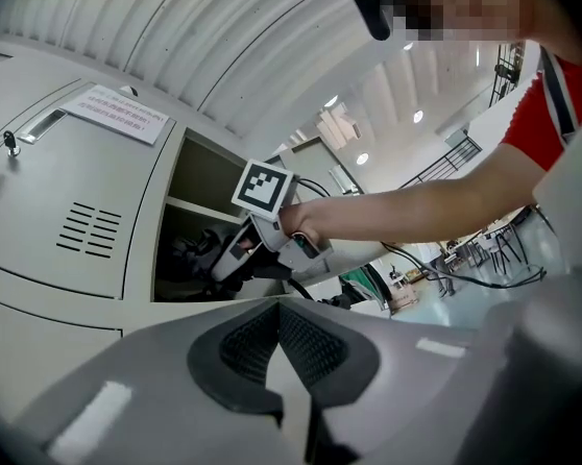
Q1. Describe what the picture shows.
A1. A person in a red top holds a handheld device inside an open compartment of a light grey locker, seen from a gripper's camera in a large indoor space.

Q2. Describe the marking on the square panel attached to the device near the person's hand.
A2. It has a black-and-white blocky pattern like a fiducial marker.

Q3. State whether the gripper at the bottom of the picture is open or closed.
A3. Nearly closed, with a narrow gap

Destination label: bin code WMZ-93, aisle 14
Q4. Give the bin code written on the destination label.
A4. WMZ-93

Q5. Which of these two is further from the camera: the point at (187, 250), the point at (274, 229)?
A5. point at (187, 250)

